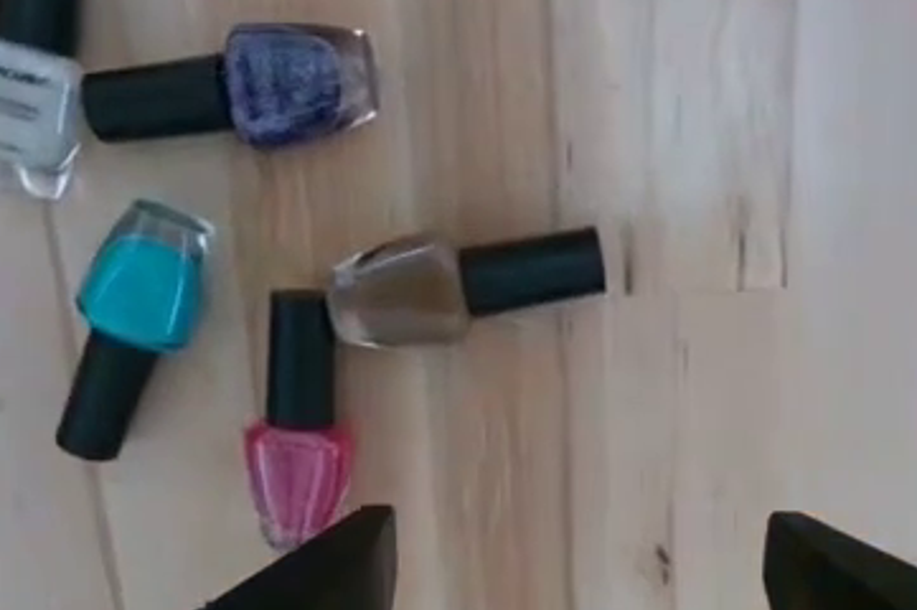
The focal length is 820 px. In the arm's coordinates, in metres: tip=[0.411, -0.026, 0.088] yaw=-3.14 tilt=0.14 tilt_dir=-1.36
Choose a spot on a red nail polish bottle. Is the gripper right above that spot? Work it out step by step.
Red nail polish bottle: at (295, 446)
Going straight down, the gripper lands at: (555, 391)
Offset right in the image ≈ -0.063 m
Offset up in the image ≈ -0.013 m
Image right, in the arm's axes = (cos(yaw), sin(yaw)) = (cos(-3.14), sin(-3.14)) = (-1.000, -0.002)
Image up, in the arm's axes = (-sin(yaw), cos(yaw)) = (0.002, -1.000)
Move = offset right * image right + offset up * image up = -0.063 * (-1.000, -0.002) + (-0.013) * (0.002, -1.000) = (0.063, 0.013) m
Target = tip + move = (0.411, -0.026) + (0.063, 0.013) = (0.474, -0.013) m
Length of the move = sqrt(0.063^2 + 0.013^2) = 0.064 m
Lined up (within 0.02 m)? 0.064 >= 0.02, so no
